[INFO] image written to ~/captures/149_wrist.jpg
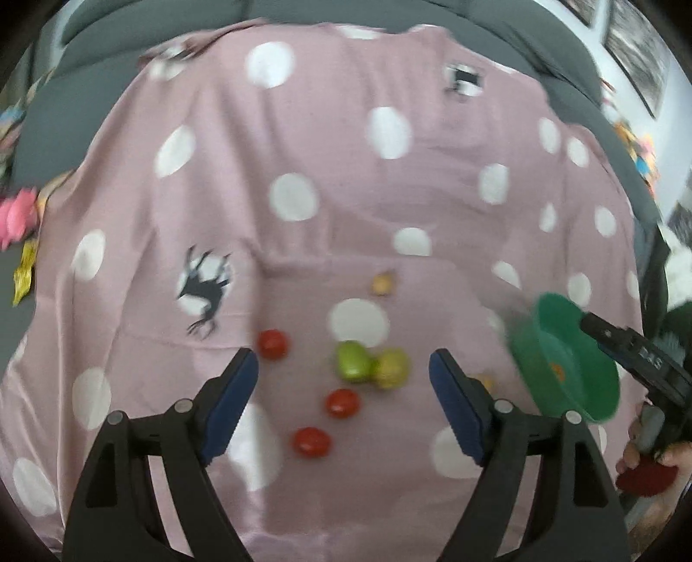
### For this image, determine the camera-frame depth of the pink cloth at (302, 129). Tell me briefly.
Around 31.0 centimeters.

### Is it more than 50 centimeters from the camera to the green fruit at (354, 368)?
No.

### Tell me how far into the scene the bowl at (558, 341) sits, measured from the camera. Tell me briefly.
Close to 32.1 centimeters.

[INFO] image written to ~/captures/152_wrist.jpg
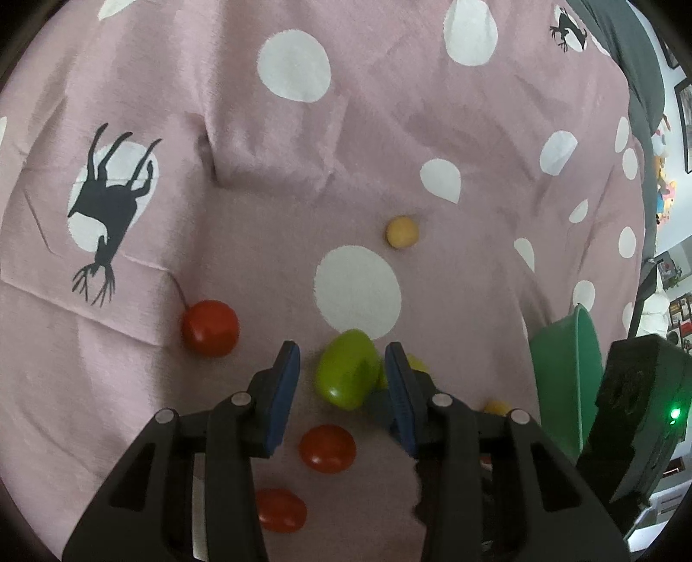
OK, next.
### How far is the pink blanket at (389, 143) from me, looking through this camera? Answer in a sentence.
That's 22.7 centimeters.

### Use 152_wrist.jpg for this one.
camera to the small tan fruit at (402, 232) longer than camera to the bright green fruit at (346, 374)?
Yes.

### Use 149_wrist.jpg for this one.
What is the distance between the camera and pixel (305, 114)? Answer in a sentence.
Pixel (305, 114) sits about 29.9 centimeters away.

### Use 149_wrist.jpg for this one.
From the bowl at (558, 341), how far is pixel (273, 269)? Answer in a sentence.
It comes to 44.1 centimeters.

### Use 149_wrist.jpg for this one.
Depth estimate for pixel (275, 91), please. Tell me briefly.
27.7 centimeters from the camera.

